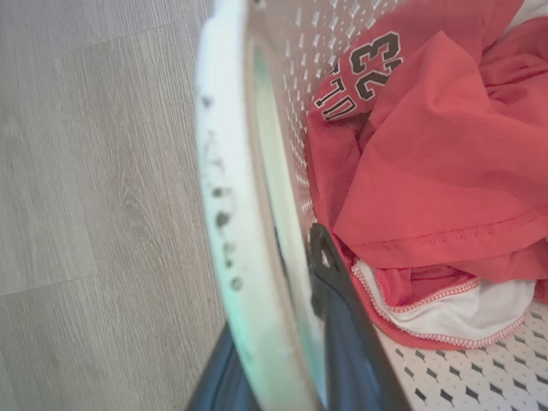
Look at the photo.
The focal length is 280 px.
### Please give distance of point <536, 142> from point <90, 153>. Measure in centimetres.
around 47.8 centimetres

### Farther one, point <322, 55> or point <90, 153>?
point <90, 153>

### Depth difference? point <162, 41> vs. point <483, 213>. Measure in centimetres.
around 27.3 centimetres

### Can you see whether point <536, 142> or point <25, 32> is farther from the camera?
point <25, 32>

### What is the Euclidean distance between point <162, 41> and point <197, 262>, in centimetres?
around 31.1 centimetres

